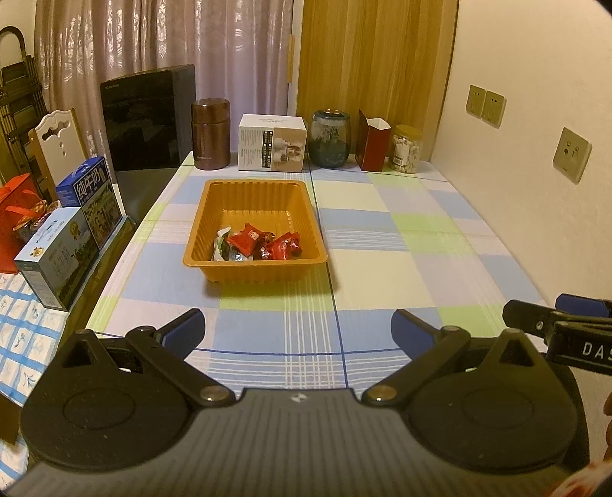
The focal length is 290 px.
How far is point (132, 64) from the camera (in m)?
1.28
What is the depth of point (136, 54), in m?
1.23
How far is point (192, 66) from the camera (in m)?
0.96
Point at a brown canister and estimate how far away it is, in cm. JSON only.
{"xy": [209, 112], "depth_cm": 68.2}
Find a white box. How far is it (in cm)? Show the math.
Pixel: (271, 142)
Opposite edges: (238, 142), (305, 144)
Span in the image = sqrt((305 - 238)^2 + (144 - 142)^2) = 67 px
Actual span: about 17.9 cm
Depth = focal length * actual span / span in the image = 290 * 17.9 / 67 = 77.5 cm
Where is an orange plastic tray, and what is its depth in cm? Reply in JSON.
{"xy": [279, 207], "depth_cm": 62.5}
